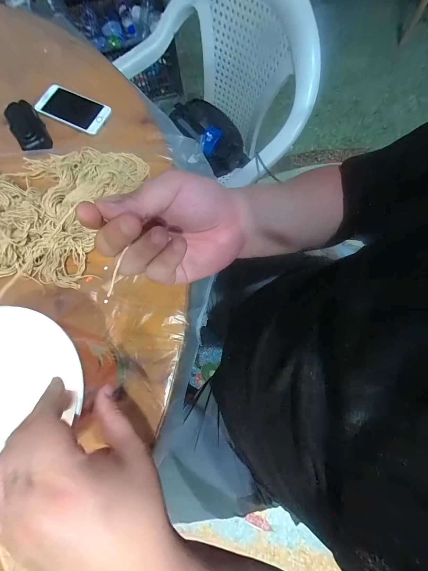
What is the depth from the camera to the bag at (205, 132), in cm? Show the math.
Edge pixels: (187, 101), (239, 168)
Actual span parallel to the image plane ≈ 28.6 cm
Apparent span = sqrt((239 - 187)^2 + (168 - 101)^2) = 85 px
Focal length ≈ 240 px
Distance from the camera = focal length * actual span / apparent span = 240 * 28.6 / 85 = 80.8 cm
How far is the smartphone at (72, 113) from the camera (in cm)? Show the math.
Edge pixels: (40, 96), (105, 123)
Actual span parallel to the image plane ≈ 12.4 cm
Apparent span = sqrt((105 - 40)^2 + (123 - 96)^2) = 70 px
Distance from the camera = focal length * actual span / apparent span = 240 * 12.4 / 70 = 42.5 cm
